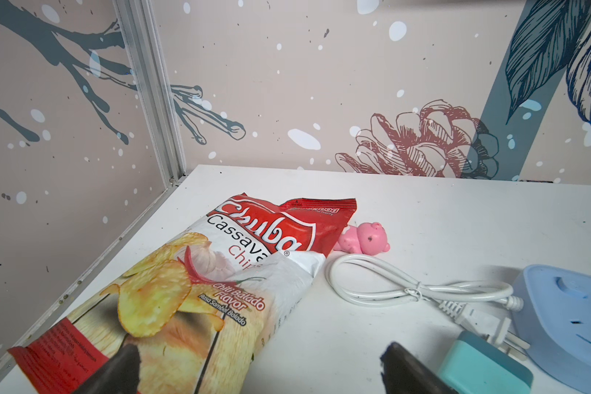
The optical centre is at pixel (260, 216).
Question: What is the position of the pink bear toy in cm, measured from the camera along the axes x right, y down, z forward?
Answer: (11.5, 2.7, 27.1)

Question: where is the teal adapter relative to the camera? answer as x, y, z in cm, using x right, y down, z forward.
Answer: (14.5, 10.1, 16.0)

